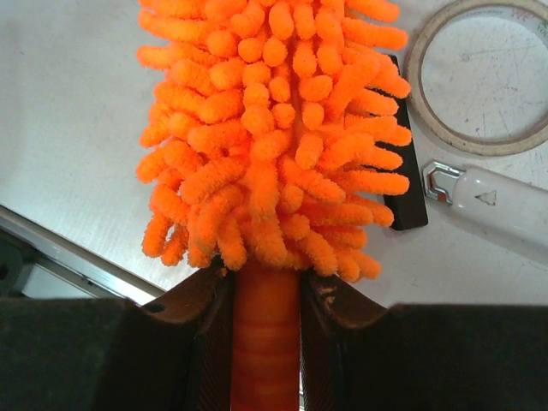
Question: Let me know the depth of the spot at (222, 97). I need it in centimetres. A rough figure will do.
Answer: 10 centimetres from the camera.

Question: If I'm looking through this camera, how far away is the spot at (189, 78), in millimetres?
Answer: The camera is 103 millimetres from the spot at (189, 78).

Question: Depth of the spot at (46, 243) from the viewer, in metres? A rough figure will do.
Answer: Depth: 0.22 metres.

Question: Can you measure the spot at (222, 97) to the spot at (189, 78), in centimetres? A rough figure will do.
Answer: Estimated: 1 centimetre.

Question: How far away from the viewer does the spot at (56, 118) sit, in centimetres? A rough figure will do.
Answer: That's 22 centimetres.

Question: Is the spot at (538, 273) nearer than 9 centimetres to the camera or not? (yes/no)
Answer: no

